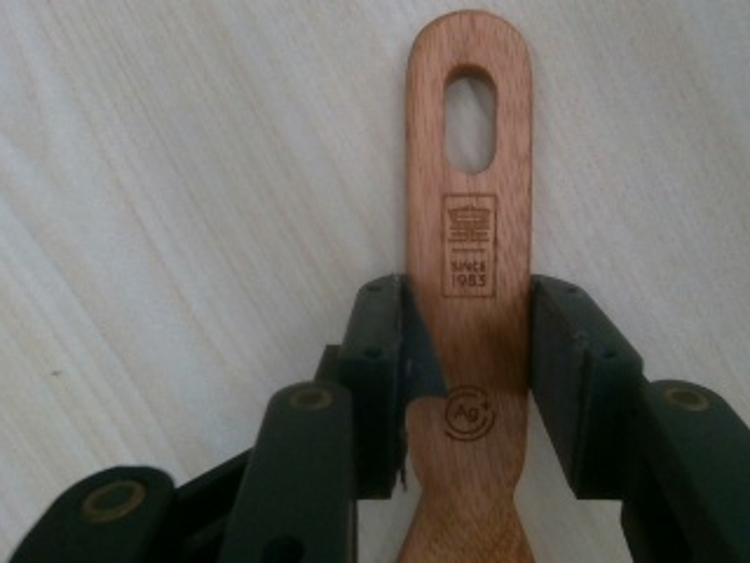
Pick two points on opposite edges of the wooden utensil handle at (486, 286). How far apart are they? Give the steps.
Actual size ≈ 2.0 cm
Edges: (413, 286), (528, 286)
Apparent size = 528 - 413 = 115 px
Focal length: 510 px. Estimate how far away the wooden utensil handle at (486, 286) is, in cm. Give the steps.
Depth = focal length × actual size / apparent size = 510 × 2.0 / 115 = 8.9 cm
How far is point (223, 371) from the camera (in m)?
0.114
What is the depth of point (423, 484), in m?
0.092
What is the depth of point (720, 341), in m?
0.116
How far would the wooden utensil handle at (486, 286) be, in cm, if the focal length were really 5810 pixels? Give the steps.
Depth = focal length × actual size / apparent size = 5810 × 2.0 / 115 = 101.0 cm
